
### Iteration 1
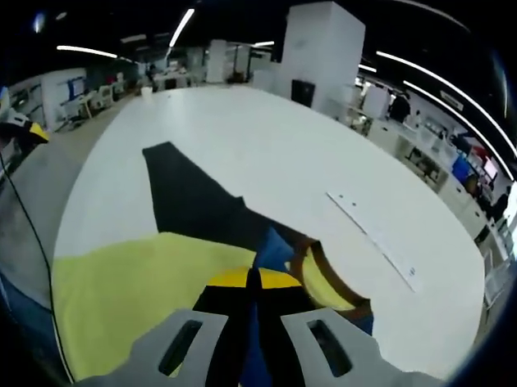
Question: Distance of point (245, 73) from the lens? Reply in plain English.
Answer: The distance between the lens and point (245, 73) is 5193 mm.

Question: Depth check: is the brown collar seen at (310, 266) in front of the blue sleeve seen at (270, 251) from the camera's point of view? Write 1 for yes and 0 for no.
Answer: 0

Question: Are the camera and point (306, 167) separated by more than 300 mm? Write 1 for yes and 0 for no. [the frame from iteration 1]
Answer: 1

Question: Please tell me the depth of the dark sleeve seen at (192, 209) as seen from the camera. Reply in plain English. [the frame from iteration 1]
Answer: Measured from the camera, the dark sleeve seen at (192, 209) is 272 mm away.


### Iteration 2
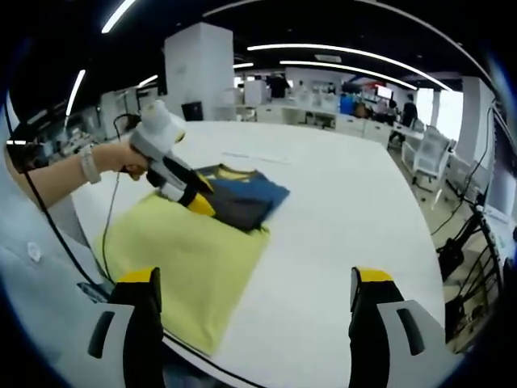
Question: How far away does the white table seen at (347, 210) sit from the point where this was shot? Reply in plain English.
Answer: Looking through the camera, the white table seen at (347, 210) is about 358 mm away.


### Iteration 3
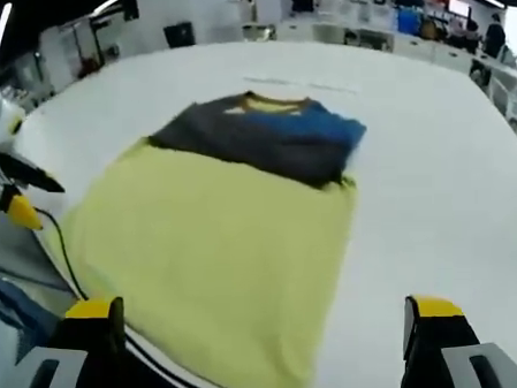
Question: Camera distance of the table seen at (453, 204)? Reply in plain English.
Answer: Looking through the camera, the table seen at (453, 204) is about 228 mm away.

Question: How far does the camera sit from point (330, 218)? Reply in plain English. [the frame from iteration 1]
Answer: Relative to the camera, point (330, 218) sits at a depth of 298 mm.

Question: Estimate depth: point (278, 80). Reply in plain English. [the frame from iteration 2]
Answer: The depth of point (278, 80) is 3559 mm.

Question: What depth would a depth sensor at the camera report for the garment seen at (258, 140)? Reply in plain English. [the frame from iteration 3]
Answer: The garment seen at (258, 140) is at a depth of 344 mm.

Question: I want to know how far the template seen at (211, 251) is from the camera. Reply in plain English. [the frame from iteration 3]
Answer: The template seen at (211, 251) is at a depth of 224 mm.

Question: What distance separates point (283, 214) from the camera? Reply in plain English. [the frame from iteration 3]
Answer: From where the picture was taken, point (283, 214) is about 249 mm away.

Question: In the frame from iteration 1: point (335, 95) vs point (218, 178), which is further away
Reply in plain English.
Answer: Of point (335, 95) and point (218, 178), the one with the larger depth is point (335, 95).

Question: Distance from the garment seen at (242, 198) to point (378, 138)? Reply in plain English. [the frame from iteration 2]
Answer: The real-world distance between point (378, 138) and the garment seen at (242, 198) is approximately 2289 mm.

